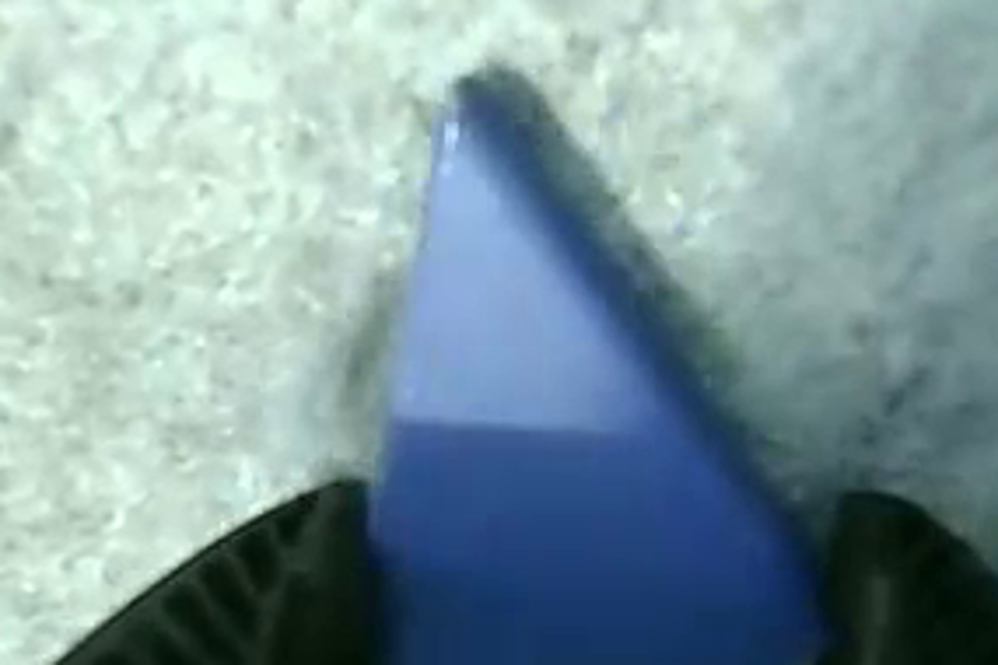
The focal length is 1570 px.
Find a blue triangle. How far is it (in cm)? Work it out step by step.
Location: (593, 568)
Edge pixels: (381, 484), (803, 549)
Apparent size = sqrt((803 - 381)^2 + (549 - 484)^2) = 427 px
True size ≈ 3.0 cm
Distance from the camera = focal length * true size / apparent size = 1570 * 3.0 / 427 = 11.0 cm
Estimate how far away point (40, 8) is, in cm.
10.8
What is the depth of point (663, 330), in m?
0.112
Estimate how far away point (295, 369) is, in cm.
11.7
